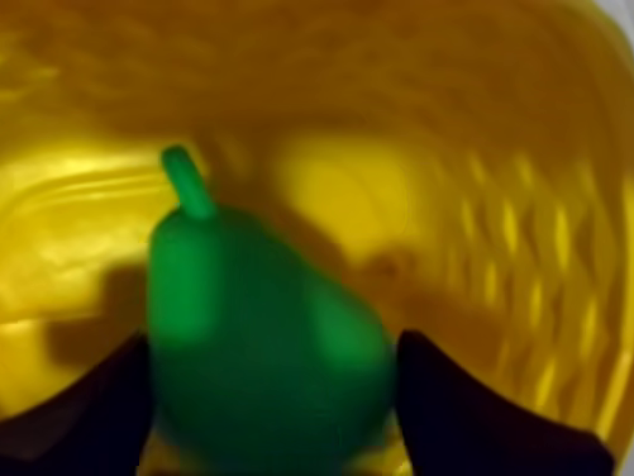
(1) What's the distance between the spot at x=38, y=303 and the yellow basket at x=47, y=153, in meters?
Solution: 0.054
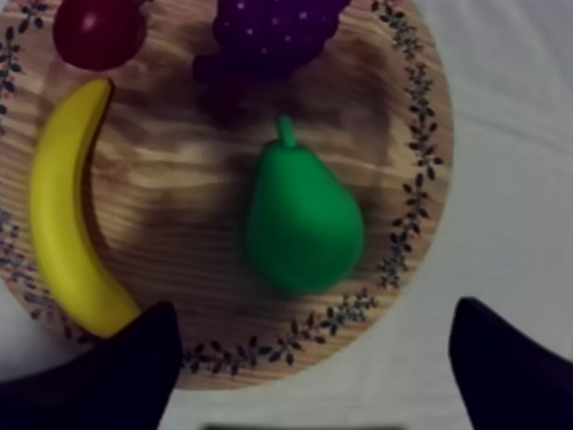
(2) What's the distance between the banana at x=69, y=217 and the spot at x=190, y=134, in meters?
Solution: 0.083
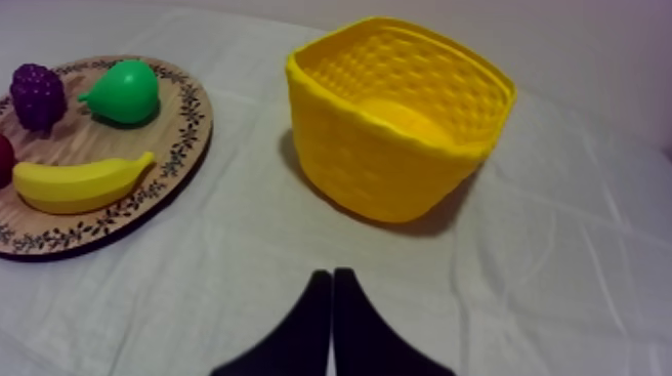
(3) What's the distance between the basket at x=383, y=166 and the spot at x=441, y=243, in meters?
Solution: 0.104
